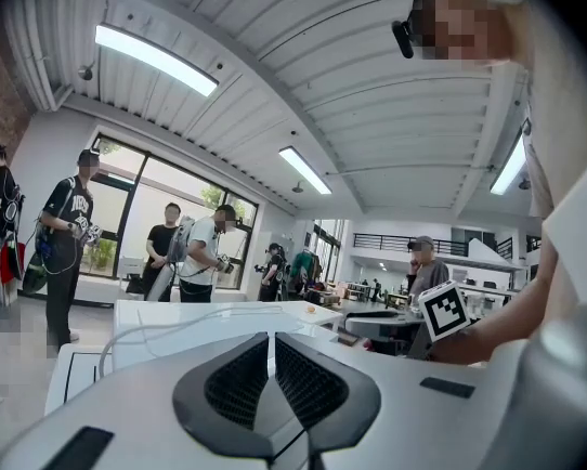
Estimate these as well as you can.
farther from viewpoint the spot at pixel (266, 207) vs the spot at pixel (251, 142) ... The spot at pixel (266, 207).
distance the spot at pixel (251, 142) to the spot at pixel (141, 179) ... 1.96 m.
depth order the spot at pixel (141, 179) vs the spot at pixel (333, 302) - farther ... The spot at pixel (333, 302).
